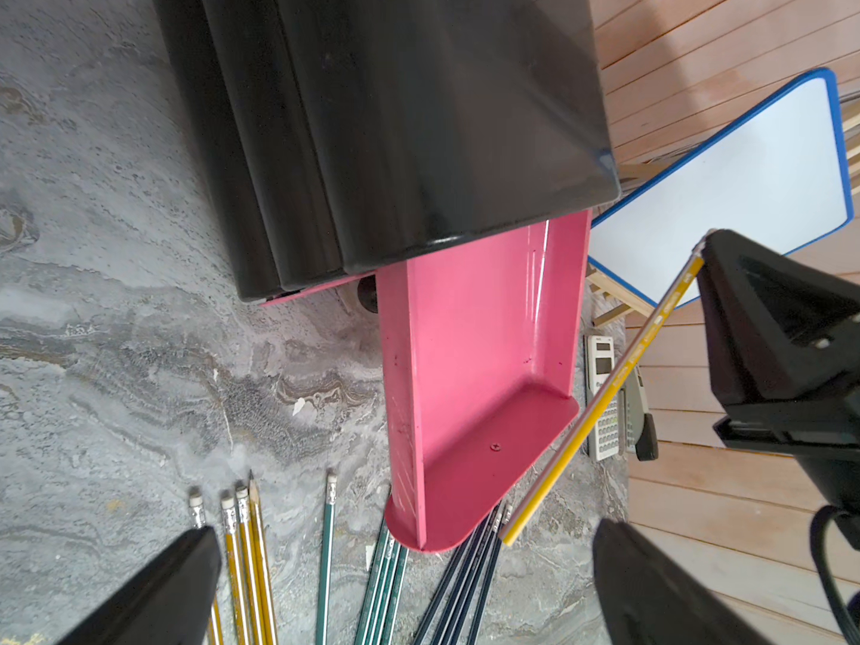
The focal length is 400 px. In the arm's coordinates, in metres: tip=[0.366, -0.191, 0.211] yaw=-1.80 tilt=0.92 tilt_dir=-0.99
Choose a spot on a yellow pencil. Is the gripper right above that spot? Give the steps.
Yellow pencil: pixel (255, 494)
Spot straight below the gripper: (185, 440)
Offset right in the picture ~ 0.042 m
Offset up in the picture ~ -0.035 m
Picture right, in the arm's axes = (cos(yaw), sin(yaw)) = (cos(-1.80), sin(-1.80)) = (-0.227, -0.974)
Picture up, in the arm's axes = (-sin(yaw), cos(yaw)) = (0.974, -0.227)
Move = offset right * picture right + offset up * picture up = 0.042 * (-0.227, -0.974) + (-0.035) * (0.974, -0.227) = (-0.044, -0.033) m
Target = tip + move = (0.366, -0.191) + (-0.044, -0.033) = (0.322, -0.224) m
Distance to move = sqrt((-0.044)**2 + (-0.033)**2) = 0.055 m
Lined up (within 0.02 m)? 0.055 >= 0.02, so no
